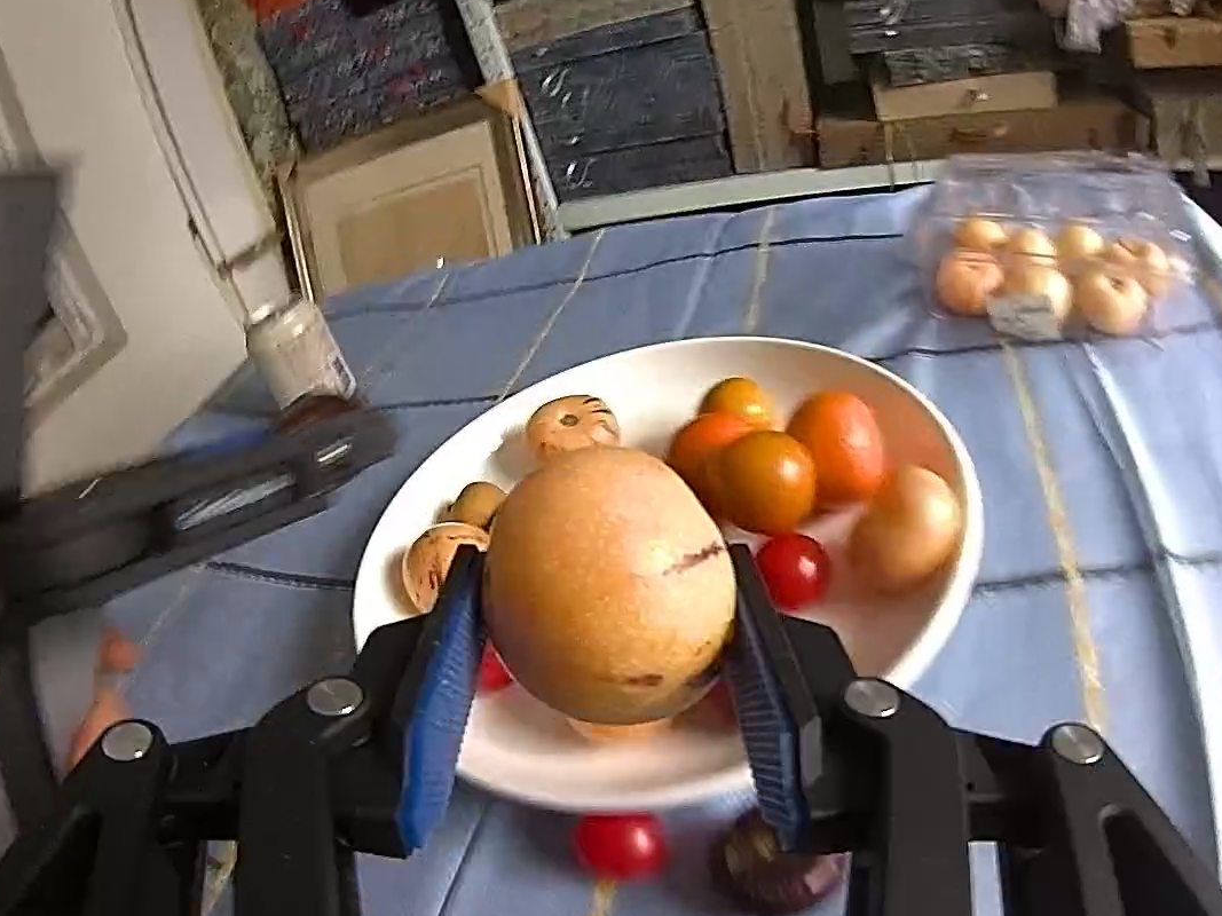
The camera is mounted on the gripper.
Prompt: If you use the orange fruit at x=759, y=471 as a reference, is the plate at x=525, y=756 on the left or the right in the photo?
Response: left

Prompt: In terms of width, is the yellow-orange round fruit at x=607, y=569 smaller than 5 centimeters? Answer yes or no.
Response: yes

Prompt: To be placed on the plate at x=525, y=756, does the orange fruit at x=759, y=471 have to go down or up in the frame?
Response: down

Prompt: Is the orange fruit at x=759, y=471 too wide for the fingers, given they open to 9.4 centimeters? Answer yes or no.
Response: no

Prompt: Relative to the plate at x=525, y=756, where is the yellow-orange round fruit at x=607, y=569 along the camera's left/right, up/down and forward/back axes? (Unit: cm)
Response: 2.6 centimeters right; 10.1 centimeters up; 12.3 centimeters back

